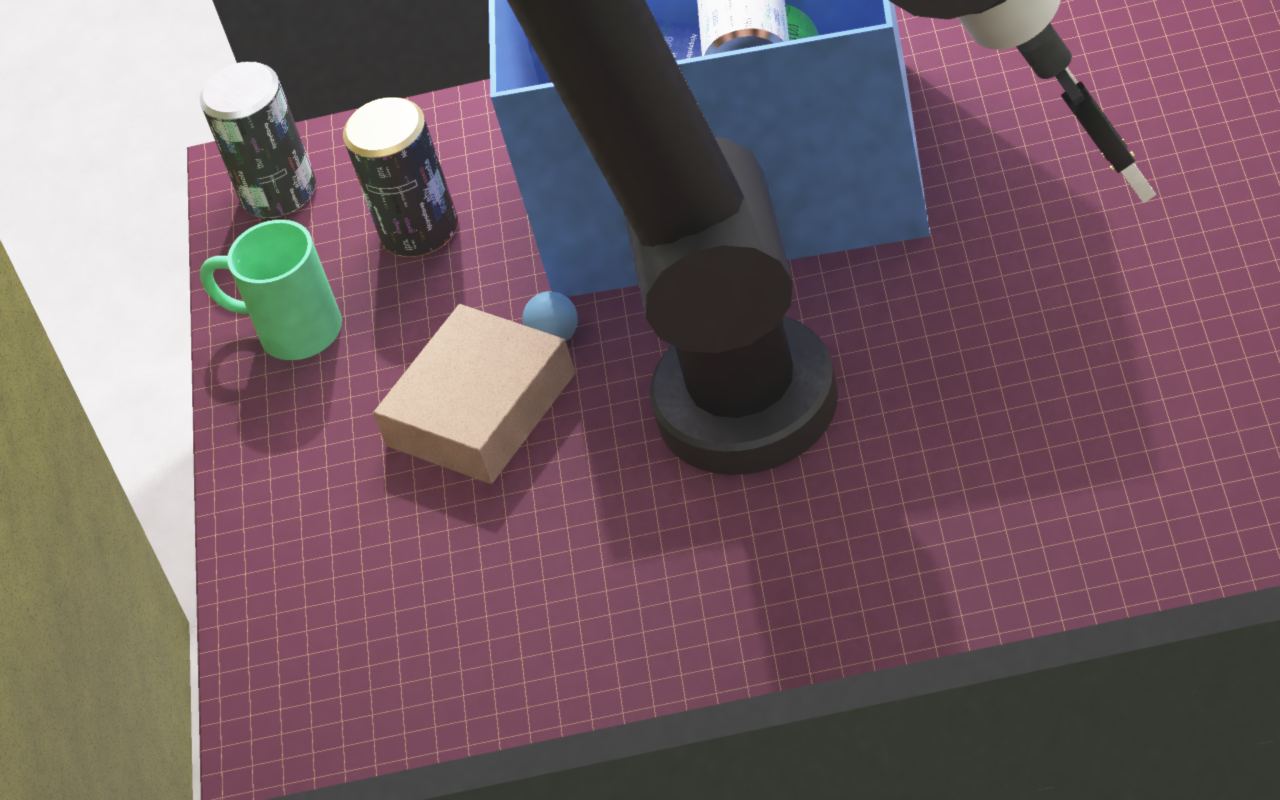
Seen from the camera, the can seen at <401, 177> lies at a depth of 8.1 ft.
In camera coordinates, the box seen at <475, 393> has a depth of 7.8 ft.
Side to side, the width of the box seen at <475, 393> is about 0.4 ft.
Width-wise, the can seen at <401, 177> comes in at 0.2 ft.
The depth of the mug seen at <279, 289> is 8.0 ft.
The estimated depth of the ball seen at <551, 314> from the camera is 7.9 ft.
